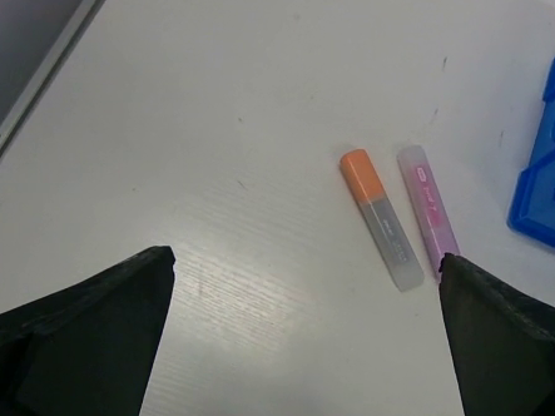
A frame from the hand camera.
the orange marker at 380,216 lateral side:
right
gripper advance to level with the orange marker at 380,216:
160 mm
